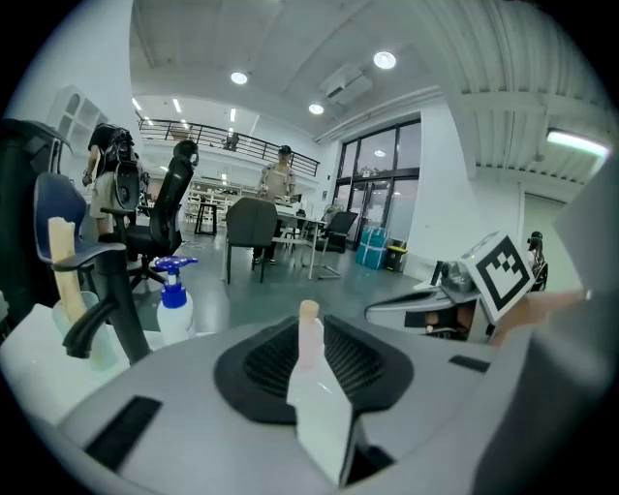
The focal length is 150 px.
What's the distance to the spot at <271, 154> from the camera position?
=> about 509.6 cm
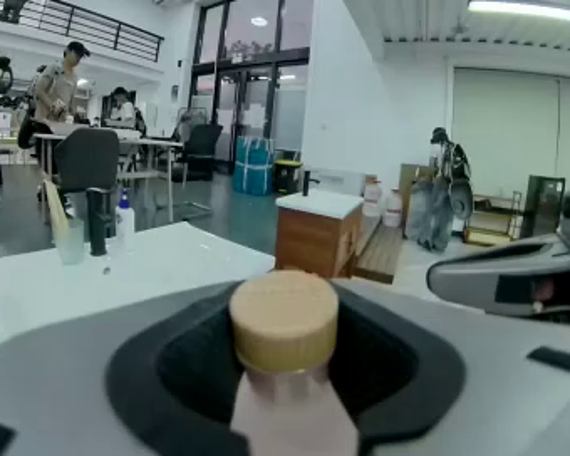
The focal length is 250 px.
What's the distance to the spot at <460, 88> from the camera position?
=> about 286.7 cm
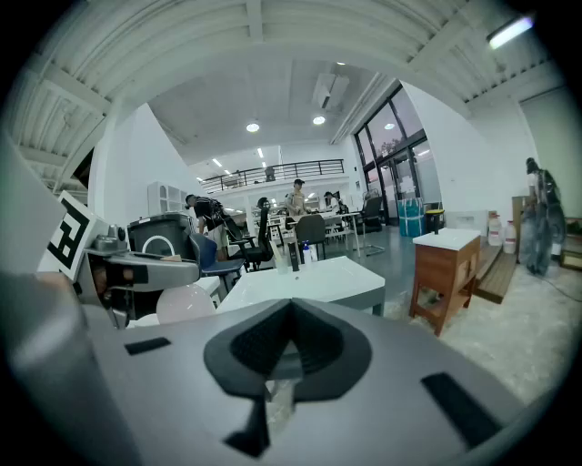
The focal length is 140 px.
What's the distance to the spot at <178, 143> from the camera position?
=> about 459.9 cm
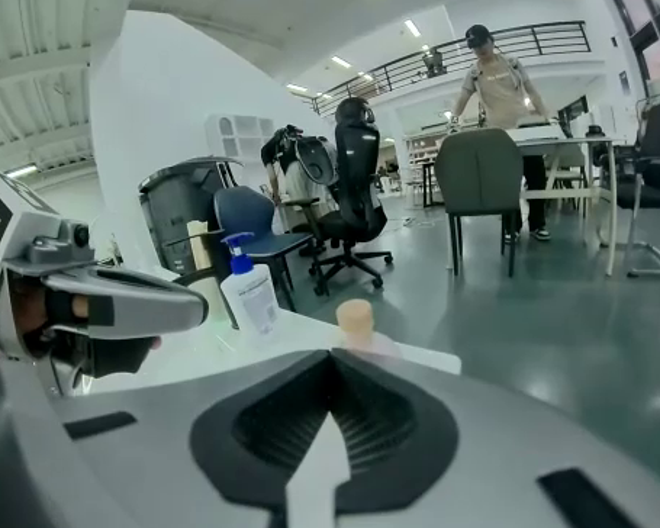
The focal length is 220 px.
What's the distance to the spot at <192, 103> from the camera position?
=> about 186.4 cm
